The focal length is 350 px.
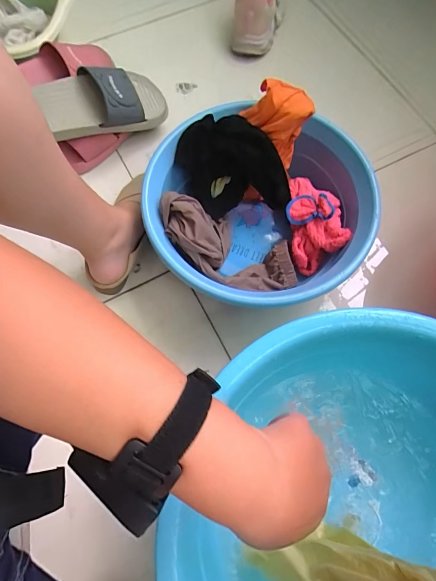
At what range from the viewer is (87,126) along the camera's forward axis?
604 mm

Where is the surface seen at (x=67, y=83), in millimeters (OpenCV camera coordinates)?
(-255, -350, 585)

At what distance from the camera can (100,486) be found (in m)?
0.226

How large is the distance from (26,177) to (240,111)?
0.349m

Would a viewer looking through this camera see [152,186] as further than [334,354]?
Yes

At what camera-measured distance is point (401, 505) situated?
46.5cm

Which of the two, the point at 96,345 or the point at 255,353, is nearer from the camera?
the point at 96,345

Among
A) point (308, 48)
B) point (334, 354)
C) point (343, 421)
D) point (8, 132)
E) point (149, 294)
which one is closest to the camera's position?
point (8, 132)

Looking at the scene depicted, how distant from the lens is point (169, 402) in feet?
0.659

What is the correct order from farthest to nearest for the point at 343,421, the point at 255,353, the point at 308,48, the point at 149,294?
the point at 308,48, the point at 149,294, the point at 343,421, the point at 255,353

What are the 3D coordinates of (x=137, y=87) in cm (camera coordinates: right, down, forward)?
(-14.9, -37.4, 63.8)

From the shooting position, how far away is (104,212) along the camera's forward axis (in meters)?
0.478

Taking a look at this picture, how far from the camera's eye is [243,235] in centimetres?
61.9

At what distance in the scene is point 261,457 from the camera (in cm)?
22.3

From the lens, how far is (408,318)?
396 mm

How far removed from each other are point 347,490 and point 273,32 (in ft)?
2.947

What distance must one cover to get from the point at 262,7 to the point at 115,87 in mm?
354

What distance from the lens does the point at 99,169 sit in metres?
0.673

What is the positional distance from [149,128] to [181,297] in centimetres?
34.1

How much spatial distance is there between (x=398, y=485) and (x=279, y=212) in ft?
1.479

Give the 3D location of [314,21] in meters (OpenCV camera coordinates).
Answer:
(0.220, -0.615, 0.790)

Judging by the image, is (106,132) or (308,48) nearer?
(106,132)

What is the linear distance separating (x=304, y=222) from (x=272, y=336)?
0.240m
